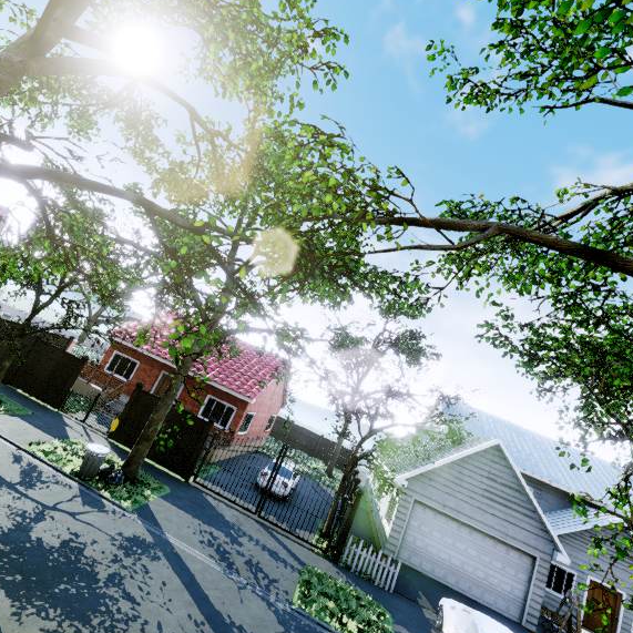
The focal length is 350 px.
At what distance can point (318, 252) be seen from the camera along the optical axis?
26.2ft

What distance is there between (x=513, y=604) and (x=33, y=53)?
863 inches

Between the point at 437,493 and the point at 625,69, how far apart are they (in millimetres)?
15925

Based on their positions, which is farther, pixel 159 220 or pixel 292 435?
pixel 292 435

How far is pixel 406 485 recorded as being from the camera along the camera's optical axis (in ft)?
50.6

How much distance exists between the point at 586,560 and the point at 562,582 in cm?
168

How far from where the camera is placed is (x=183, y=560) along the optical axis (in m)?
9.53

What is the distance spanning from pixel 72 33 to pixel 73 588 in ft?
36.1

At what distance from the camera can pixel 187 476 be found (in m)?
14.8

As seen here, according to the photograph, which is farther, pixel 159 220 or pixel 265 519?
pixel 265 519

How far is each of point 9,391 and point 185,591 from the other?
1343 centimetres

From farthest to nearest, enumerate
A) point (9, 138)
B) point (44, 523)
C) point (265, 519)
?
1. point (265, 519)
2. point (44, 523)
3. point (9, 138)

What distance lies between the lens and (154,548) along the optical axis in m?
9.47

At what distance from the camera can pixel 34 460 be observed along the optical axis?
36.6 ft

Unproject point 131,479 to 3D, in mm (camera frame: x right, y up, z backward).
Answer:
(-6401, -5603, -12309)

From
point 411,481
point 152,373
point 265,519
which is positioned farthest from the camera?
point 152,373

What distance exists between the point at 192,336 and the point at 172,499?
1117 cm

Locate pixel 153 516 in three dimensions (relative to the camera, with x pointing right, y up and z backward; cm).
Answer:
(-504, -614, -1105)

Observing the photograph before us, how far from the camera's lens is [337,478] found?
30.1m

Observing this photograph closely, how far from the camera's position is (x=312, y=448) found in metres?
36.4

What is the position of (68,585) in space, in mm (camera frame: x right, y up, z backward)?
(-4812, -5200, -6943)

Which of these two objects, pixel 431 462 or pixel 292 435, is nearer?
pixel 431 462

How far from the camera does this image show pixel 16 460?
1061cm
